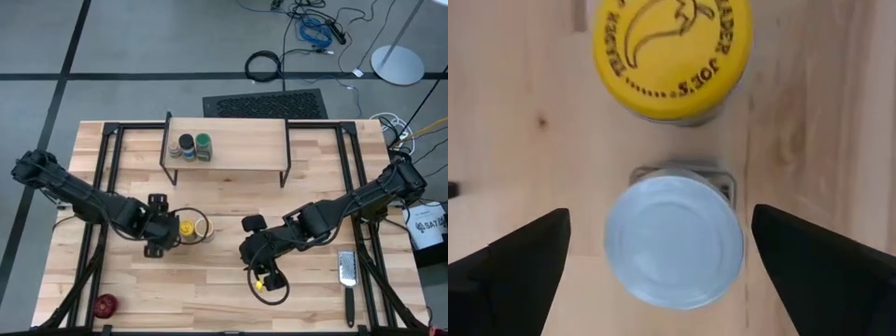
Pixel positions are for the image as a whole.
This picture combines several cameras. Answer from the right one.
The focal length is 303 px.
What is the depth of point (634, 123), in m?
0.204
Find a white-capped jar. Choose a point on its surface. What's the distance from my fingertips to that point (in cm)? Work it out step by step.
Where the fingertips would meet: pixel (662, 224), depth ~ 11.0 cm
White-capped jar: pixel (675, 237), depth ~ 9.6 cm
Forward = object depth - fingertip depth = 9.6 - 11.0 = -1.4 cm
Right of the fingertips ~ 0.3 cm
Down from the fingertips ~ 0.2 cm
Total distance = sqrt(forward**2 + right**2 + down**2) = sqrt((-1.4)**2 + 0.3**2 + 0.2**2) = 1.4 cm
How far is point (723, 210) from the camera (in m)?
0.093
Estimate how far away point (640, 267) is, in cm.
10.0
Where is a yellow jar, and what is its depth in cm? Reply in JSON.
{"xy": [672, 56], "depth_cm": 8.7}
